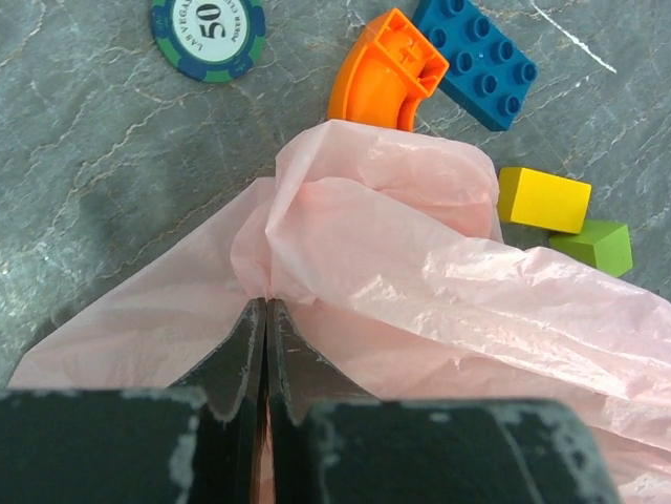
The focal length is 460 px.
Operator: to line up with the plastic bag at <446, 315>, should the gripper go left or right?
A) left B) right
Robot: B)
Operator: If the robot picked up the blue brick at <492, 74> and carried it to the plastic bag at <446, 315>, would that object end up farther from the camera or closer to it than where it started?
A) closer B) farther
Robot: A)
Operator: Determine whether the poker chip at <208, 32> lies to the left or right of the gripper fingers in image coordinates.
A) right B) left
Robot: B)
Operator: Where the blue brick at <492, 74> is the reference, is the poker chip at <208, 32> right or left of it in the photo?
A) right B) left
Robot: B)
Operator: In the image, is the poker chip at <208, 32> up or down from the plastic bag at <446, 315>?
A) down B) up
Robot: B)
